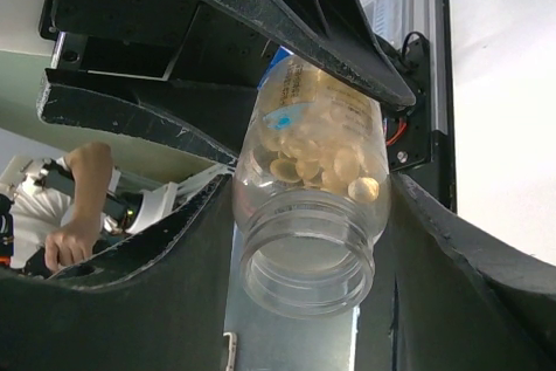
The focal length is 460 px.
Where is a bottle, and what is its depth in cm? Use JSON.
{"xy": [311, 189], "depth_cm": 12.7}
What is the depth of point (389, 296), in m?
0.530
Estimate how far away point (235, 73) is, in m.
0.226
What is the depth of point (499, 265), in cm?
7.4
